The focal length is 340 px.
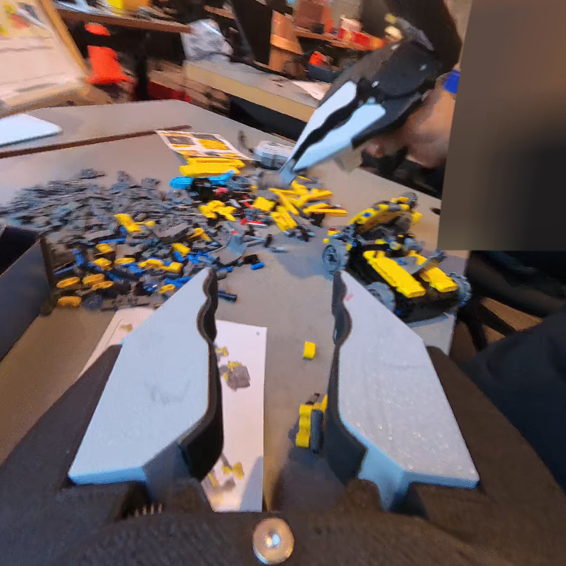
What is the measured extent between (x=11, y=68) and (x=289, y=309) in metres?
0.451

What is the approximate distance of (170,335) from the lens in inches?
3.69

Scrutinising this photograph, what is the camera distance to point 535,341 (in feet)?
0.827

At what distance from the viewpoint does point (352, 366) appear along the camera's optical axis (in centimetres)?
8.5

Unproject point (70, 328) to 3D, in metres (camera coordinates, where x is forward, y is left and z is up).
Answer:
(0.254, 0.163, -0.035)

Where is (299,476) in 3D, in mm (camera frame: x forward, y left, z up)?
(203, -10, -121)

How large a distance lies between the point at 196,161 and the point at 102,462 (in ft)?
1.747

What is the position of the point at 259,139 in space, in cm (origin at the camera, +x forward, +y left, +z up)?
(77.0, 5.5, 31.5)

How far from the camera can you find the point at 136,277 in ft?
1.025

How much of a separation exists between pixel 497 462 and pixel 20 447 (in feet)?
0.302

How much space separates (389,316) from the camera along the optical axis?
0.340 ft

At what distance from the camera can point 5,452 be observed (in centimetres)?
17.7

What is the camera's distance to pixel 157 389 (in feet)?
0.252

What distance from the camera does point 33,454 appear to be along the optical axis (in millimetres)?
62

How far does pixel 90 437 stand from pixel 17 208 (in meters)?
0.373

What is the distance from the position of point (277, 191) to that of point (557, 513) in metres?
0.520

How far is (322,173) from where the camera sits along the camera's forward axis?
2.227 ft

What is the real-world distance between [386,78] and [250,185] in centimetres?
24.6
